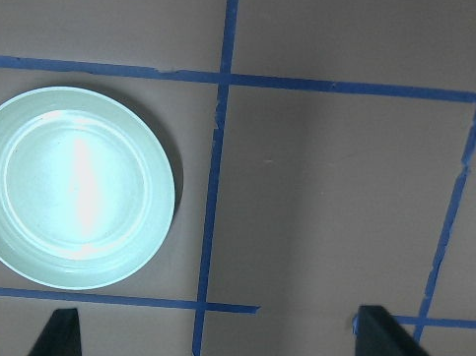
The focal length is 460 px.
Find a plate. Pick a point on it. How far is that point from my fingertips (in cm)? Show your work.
Where the fingertips would meet: pixel (217, 317), depth ~ 15.9 cm
Plate: pixel (70, 182), depth ~ 44.3 cm
Ahead = object depth - fingertip depth = 44.3 - 15.9 = 28.4 cm
Right of the fingertips ~ -12.0 cm
Down from the fingertips ~ -6.1 cm
Total distance = sqrt(ahead**2 + right**2 + down**2) = sqrt(28.4**2 + (-12.0)**2 + (-6.1)**2) = 31.4 cm
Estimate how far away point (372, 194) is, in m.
0.449
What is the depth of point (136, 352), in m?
0.512
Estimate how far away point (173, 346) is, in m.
0.509
